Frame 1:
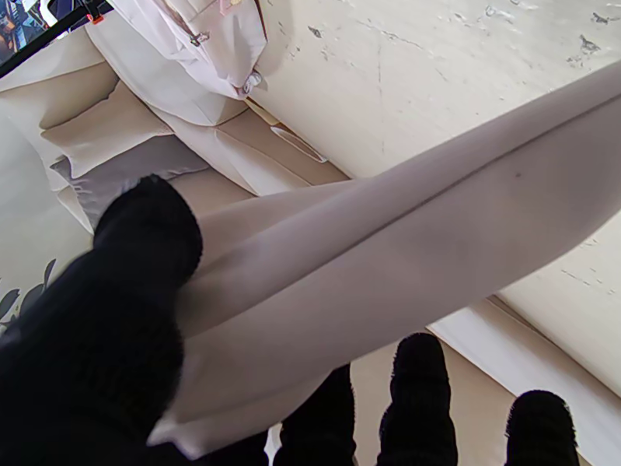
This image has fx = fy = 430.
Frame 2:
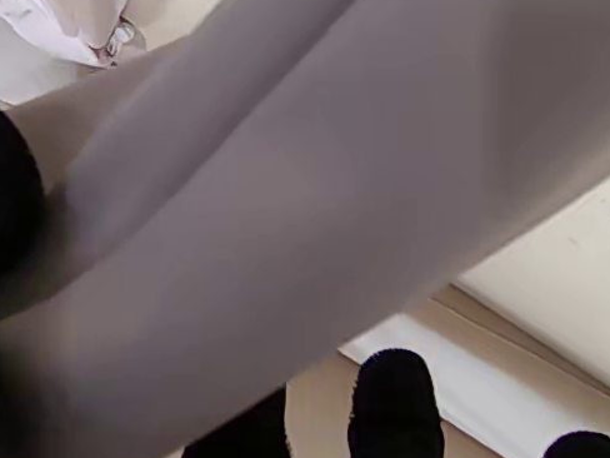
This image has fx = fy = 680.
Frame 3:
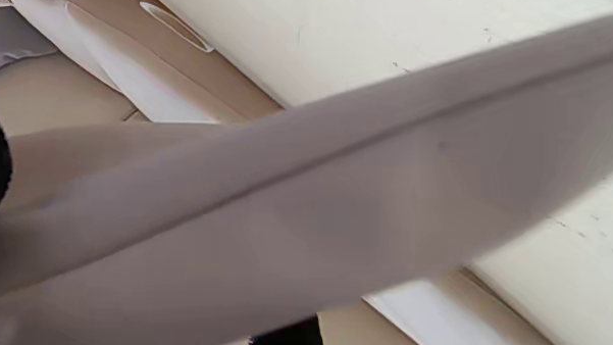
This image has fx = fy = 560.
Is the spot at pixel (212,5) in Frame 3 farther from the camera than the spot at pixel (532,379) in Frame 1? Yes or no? Yes.
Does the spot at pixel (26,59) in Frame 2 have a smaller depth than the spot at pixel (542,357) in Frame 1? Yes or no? No.
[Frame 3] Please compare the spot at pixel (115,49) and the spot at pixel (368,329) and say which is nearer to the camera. The spot at pixel (368,329).
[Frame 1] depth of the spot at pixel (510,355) Approx. 0.418 meters.
